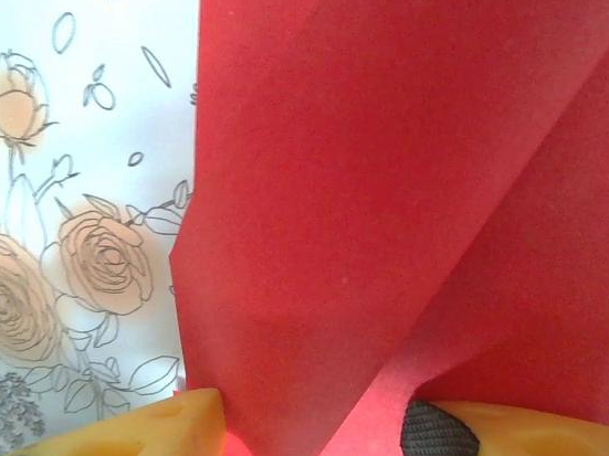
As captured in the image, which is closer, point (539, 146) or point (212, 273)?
point (539, 146)

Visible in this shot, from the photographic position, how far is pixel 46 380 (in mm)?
125

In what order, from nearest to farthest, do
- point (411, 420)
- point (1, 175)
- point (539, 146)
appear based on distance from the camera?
point (539, 146) → point (411, 420) → point (1, 175)

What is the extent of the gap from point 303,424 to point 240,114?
66mm

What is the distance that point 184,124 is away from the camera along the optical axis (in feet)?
0.277

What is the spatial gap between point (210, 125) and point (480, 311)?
0.059m

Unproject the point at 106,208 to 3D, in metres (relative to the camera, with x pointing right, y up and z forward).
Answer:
(-0.044, 0.004, 0.098)

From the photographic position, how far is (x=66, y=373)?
12.1 centimetres

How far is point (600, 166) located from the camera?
0.201 feet

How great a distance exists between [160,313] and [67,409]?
0.054m

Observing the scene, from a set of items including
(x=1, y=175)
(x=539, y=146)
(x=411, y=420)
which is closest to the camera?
(x=539, y=146)

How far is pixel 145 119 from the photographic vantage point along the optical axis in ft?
0.286

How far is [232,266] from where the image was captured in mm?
87

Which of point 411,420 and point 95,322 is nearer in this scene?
point 411,420

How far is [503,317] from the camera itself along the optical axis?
73mm

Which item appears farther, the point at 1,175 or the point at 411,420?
the point at 1,175

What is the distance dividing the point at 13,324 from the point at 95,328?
30 millimetres

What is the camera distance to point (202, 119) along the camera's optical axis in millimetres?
82

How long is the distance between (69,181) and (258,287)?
0.166 ft

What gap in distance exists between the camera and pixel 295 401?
0.298 ft

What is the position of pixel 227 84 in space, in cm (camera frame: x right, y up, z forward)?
(-1.4, 2.6, 7.8)

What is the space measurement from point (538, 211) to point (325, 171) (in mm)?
35

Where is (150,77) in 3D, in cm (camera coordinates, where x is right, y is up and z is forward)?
(-2.9, 2.8, 8.4)
